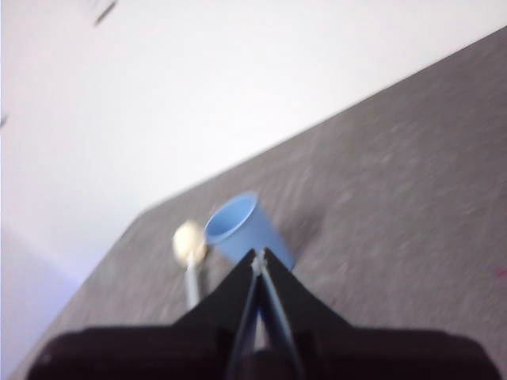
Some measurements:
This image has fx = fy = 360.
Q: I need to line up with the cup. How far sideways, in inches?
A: 0.9 left
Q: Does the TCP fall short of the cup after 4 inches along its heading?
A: yes
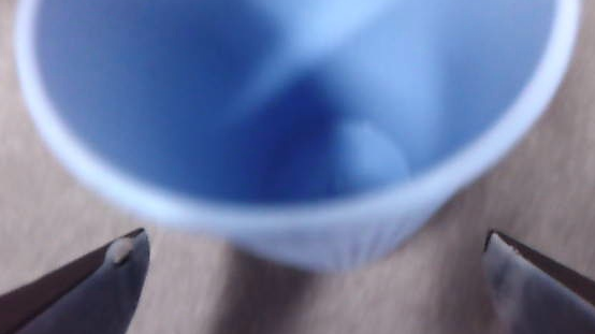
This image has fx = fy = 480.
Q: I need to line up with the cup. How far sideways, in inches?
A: 0.4 left
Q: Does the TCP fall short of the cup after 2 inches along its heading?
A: no
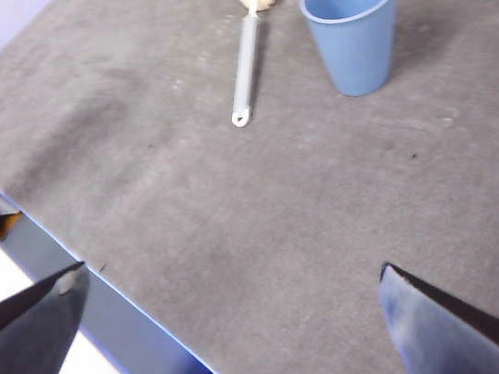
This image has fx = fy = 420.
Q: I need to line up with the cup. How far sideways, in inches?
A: 4.3 right
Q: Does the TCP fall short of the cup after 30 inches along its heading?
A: no
